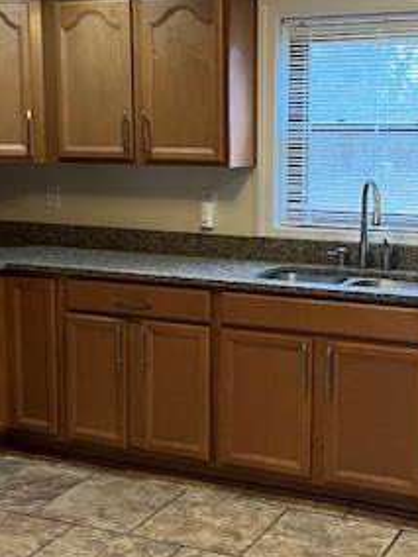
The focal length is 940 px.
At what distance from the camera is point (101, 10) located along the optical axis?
420cm

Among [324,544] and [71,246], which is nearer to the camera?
[324,544]

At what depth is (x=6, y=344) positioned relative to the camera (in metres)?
4.34

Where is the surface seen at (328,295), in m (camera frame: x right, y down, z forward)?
(0.46, 0.06, 3.63)

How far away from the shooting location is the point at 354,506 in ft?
12.4

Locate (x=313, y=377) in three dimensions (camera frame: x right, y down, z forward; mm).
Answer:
(414, 392, 3727)

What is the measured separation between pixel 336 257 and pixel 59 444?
60.2 inches

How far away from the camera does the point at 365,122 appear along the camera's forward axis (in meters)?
4.14

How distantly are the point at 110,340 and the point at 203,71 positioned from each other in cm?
123

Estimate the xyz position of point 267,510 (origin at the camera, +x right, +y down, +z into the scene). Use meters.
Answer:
(0.24, 0.93, 3.77)

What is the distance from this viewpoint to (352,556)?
3.37 meters

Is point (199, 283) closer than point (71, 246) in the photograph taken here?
Yes

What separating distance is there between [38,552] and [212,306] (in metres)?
1.16

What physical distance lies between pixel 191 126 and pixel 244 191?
0.45m

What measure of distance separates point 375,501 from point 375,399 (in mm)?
435

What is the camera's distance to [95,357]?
4176 millimetres

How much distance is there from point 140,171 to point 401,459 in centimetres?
192

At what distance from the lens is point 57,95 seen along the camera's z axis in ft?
14.3

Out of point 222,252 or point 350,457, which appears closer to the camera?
point 350,457

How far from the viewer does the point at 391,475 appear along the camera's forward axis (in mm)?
3639

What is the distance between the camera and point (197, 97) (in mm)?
4079
